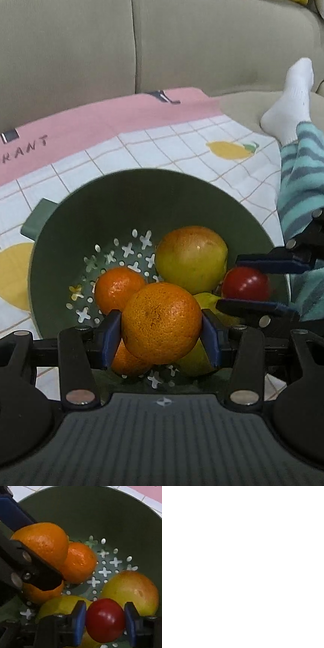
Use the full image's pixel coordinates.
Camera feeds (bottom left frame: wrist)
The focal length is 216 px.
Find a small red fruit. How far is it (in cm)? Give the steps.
Location: (105, 619)
Opposite edges: (105, 598), (105, 643)
Size in pixels = 643 - 598 = 45 px
Real size ≈ 3.0 cm
Depth = focal length × real size / size in pixels = 216 × 3.0 / 45 = 14.4 cm
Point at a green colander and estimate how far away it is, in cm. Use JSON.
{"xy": [138, 524], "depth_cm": 24.5}
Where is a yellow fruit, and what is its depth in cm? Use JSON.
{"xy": [63, 607], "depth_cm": 18.6}
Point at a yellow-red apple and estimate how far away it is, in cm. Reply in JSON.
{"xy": [132, 589], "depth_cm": 20.4}
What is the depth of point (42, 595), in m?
0.20
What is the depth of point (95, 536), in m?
0.28
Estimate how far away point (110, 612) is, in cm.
13.5
